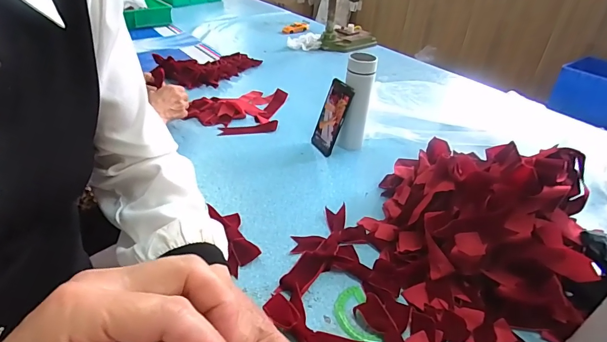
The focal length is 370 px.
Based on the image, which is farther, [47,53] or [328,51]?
[328,51]

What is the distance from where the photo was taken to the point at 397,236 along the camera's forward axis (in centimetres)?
63.6

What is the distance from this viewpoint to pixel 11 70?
0.870ft

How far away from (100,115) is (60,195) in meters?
0.08

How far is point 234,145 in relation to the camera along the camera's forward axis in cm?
90.8

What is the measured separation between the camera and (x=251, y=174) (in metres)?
0.81

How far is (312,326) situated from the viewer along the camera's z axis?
1.736 feet

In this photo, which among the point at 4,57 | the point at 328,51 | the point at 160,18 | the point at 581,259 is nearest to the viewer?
the point at 4,57

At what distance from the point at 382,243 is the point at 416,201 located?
0.10 meters

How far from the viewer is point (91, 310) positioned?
0.515 ft

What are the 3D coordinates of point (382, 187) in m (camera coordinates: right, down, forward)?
(0.167, 0.036, 0.791)

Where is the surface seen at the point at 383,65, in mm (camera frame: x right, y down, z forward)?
(321, -422, 1503)

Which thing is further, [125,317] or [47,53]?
[47,53]

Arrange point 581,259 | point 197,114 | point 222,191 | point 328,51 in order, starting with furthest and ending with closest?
point 328,51, point 197,114, point 222,191, point 581,259

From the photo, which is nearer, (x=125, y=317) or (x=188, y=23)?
(x=125, y=317)

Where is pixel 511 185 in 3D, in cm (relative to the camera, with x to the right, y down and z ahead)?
(29.5, 2.0, 52.9)

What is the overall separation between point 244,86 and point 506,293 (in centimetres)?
97.8

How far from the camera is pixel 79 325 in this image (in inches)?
6.05

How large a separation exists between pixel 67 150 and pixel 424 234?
0.50 meters

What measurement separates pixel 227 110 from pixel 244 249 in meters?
0.51

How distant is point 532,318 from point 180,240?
0.51m

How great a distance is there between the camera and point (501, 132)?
0.98 meters

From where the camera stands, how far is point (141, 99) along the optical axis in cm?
37.7
